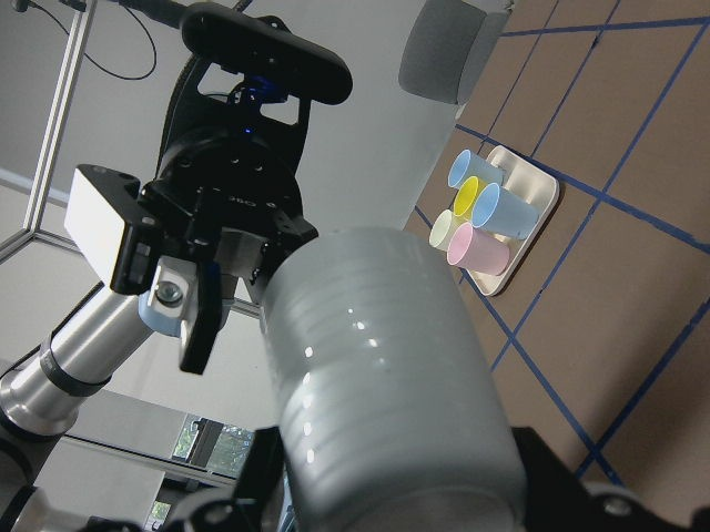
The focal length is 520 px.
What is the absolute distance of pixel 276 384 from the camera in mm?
143

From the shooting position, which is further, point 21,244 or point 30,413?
point 21,244

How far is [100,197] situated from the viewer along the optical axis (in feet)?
0.63

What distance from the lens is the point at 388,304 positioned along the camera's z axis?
0.440ft

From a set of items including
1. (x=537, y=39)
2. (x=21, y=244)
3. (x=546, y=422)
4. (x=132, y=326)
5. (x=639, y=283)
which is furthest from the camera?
(x=21, y=244)

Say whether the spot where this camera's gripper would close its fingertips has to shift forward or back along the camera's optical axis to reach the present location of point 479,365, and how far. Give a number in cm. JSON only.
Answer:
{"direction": "back", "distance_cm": 2.8}

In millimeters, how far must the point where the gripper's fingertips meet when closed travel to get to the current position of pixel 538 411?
562

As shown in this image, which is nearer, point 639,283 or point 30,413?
point 30,413

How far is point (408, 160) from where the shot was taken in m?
2.21

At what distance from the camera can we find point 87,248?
0.20 meters

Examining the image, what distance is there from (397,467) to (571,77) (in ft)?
3.05

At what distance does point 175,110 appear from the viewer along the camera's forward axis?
0.26m

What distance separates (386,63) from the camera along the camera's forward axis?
2.05 metres

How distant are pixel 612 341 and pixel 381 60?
172.5cm

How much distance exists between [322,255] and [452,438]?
65 millimetres

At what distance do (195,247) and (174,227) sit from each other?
0.041 feet

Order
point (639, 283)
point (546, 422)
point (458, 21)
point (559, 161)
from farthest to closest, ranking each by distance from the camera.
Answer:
point (458, 21)
point (559, 161)
point (546, 422)
point (639, 283)

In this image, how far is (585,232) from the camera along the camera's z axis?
2.293ft

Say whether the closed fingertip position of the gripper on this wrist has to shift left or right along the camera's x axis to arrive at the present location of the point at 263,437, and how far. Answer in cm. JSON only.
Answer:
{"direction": "left", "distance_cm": 3.9}

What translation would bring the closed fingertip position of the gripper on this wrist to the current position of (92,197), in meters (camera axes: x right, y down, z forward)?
(-0.112, -0.084, 0.036)

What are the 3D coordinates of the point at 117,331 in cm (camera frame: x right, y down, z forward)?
(-22.2, 6.1, 47.8)

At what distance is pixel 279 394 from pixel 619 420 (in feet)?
1.67

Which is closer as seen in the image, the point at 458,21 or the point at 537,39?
the point at 537,39

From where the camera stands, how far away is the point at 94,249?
7.55 inches

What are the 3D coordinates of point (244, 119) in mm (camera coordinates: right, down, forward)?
(-60, -78, 274)

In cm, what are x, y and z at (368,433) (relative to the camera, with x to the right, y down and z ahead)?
(0.2, 3.6, 11.1)

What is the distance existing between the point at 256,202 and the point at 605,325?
504 millimetres
